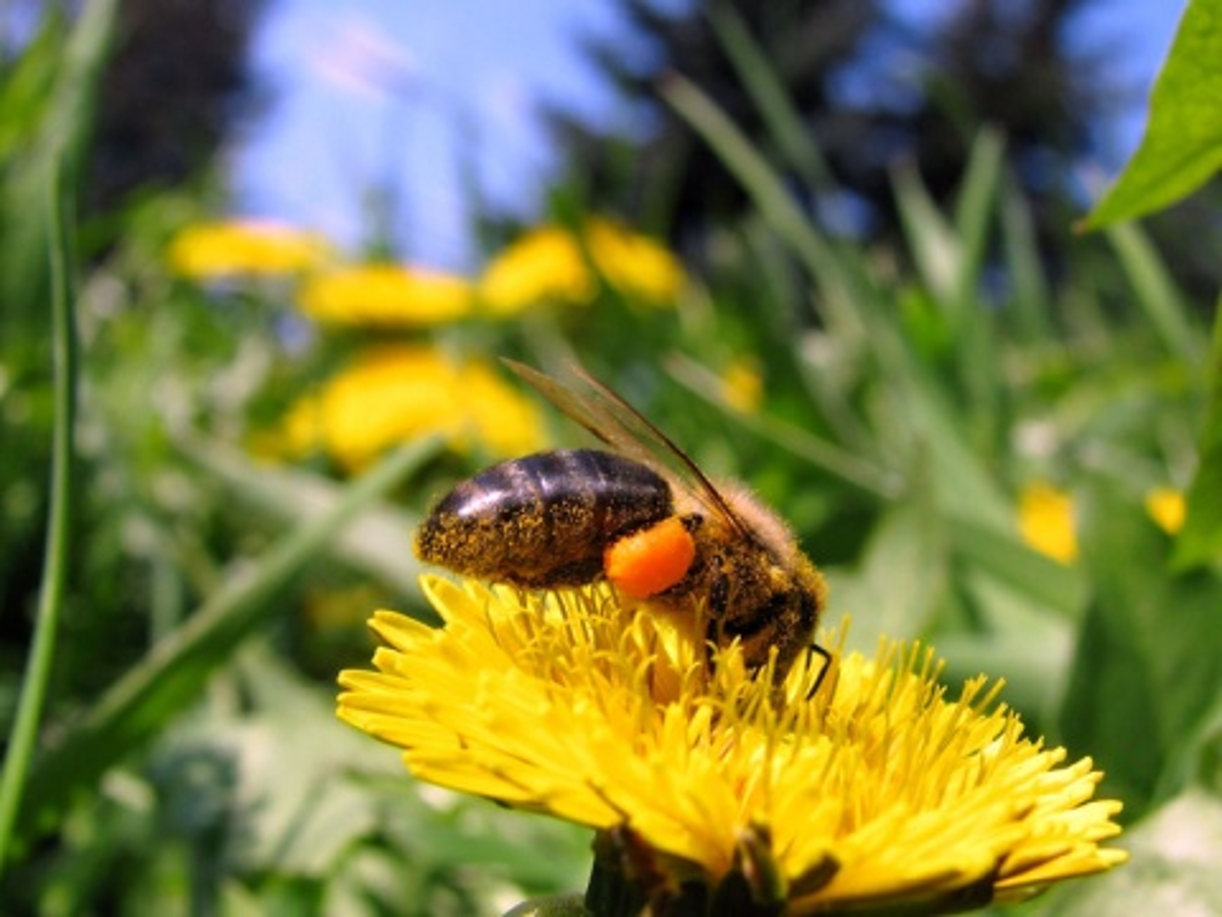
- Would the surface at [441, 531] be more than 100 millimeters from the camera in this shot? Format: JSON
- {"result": false}
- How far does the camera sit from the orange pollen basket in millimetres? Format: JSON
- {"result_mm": 73}
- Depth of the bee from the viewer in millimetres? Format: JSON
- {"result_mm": 75}
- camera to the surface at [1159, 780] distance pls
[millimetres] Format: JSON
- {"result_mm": 91}
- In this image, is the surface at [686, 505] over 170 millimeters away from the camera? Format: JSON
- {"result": false}
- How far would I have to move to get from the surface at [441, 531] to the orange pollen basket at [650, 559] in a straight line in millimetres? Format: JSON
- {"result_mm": 6}
